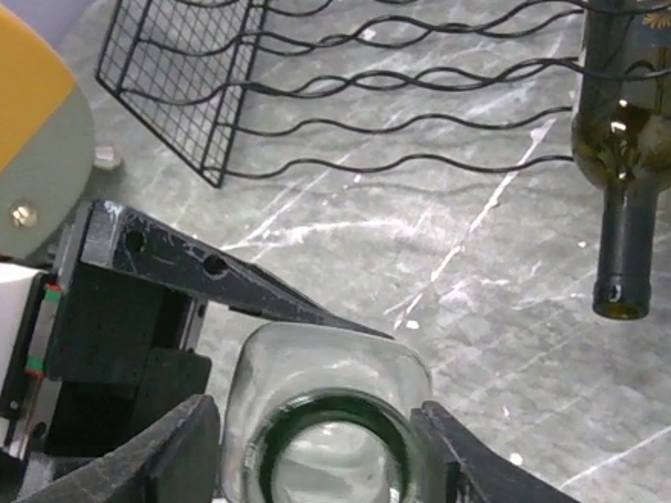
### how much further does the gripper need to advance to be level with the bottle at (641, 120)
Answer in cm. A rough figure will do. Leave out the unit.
25

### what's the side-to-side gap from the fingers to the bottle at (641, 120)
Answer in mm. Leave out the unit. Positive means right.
172

